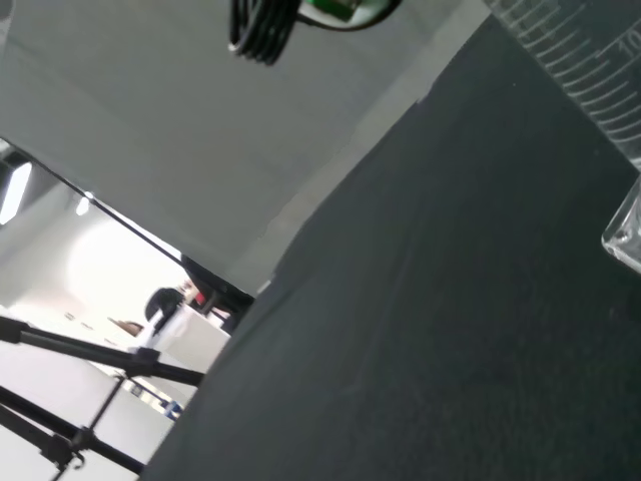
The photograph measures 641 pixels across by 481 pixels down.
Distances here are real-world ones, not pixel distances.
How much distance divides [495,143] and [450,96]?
268 mm

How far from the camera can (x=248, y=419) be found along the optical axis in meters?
0.425

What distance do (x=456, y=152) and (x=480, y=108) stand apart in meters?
0.057

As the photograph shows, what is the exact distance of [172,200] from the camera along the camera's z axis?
2141 millimetres

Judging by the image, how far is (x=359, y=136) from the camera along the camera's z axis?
6.034ft

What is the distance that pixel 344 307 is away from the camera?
16.06 inches

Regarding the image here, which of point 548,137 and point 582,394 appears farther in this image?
point 548,137

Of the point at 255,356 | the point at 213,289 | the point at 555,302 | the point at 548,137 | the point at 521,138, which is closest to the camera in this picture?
the point at 555,302

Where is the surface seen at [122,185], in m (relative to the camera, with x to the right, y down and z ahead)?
(-0.698, -0.194, 2.141)

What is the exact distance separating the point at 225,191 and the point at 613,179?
1914mm

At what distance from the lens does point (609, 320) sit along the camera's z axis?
0.161m

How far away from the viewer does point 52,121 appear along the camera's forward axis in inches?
79.15

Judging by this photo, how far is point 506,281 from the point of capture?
22.8 cm

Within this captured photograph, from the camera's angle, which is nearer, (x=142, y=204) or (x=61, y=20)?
(x=61, y=20)

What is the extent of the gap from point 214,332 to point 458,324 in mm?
2625

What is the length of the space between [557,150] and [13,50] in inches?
77.41

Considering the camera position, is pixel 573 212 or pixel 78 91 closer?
pixel 573 212

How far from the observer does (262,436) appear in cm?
36.6

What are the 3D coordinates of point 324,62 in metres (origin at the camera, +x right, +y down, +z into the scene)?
(0.002, -0.498, 1.705)

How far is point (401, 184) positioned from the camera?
522 millimetres

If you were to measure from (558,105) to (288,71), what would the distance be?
1.508 m

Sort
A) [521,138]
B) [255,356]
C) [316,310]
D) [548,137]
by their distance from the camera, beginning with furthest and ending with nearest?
[255,356] → [316,310] → [521,138] → [548,137]

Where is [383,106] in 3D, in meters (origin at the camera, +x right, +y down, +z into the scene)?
(0.172, -0.389, 1.763)
